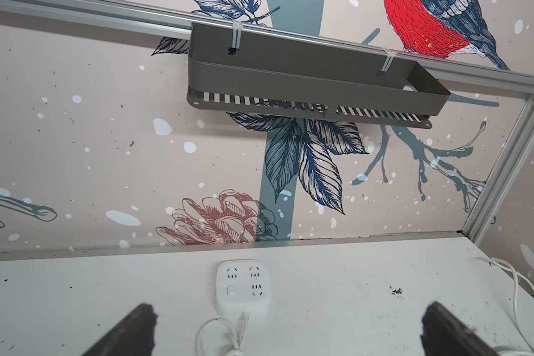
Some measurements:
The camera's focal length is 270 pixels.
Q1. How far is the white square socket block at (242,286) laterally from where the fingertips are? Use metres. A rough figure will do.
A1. Left: 0.07 metres

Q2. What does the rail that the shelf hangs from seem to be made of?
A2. It seems to be made of metal, probably aluminium.

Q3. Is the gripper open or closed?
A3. The gripper looks open, with its two dark fingers far apart at the bottom corners.

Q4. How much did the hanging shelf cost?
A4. I can't tell what the hanging shelf cost from a photo.

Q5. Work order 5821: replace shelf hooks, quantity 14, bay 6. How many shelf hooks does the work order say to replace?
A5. The work order says to replace 14 shelf hooks.

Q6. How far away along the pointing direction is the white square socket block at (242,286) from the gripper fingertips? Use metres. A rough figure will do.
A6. 0.28 metres

